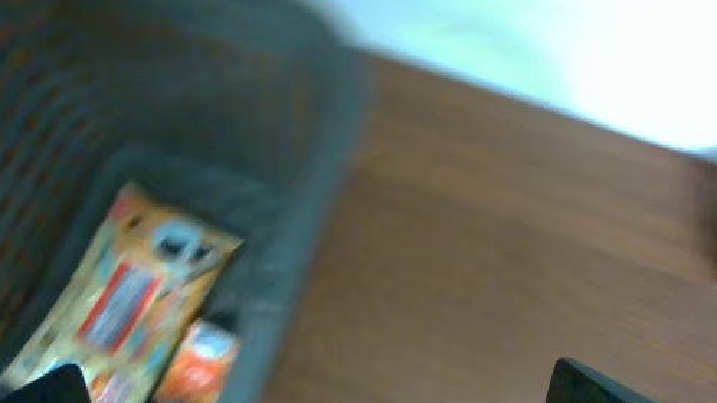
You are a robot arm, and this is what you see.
[request] So in this frame, is the gripper off to the right or the left of the basket at (66, 79)?
a. right
b. left
[reply] a
[request] Is 0.2 m of forward travel enough to carry the fingertips beyond the point where they line up with the basket at (66, 79)?
a. Yes
b. No
[reply] b
